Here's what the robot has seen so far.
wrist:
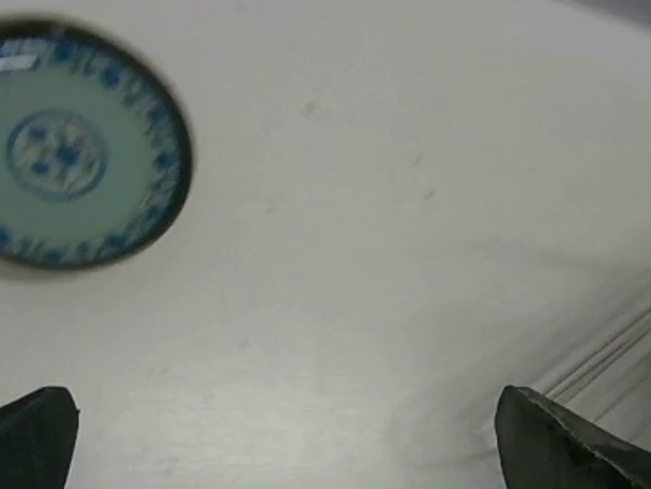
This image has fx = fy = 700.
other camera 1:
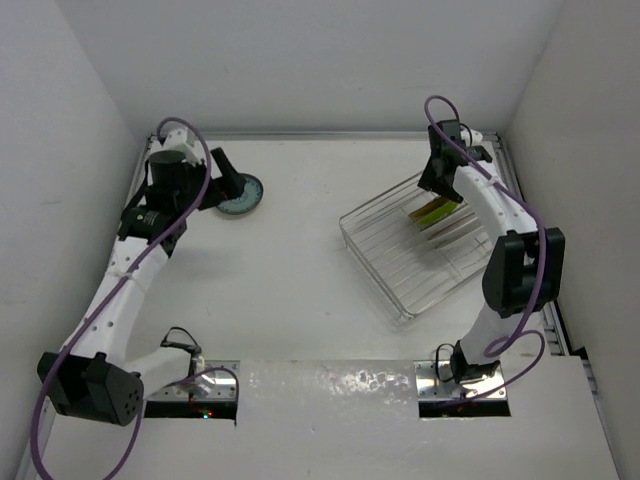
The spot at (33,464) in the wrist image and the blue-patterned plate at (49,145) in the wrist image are thirty centimetres apart.
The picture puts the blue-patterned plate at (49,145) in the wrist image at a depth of thirty-nine centimetres.
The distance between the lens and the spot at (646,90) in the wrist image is sixty-six centimetres.
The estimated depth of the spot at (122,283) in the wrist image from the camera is forty centimetres.
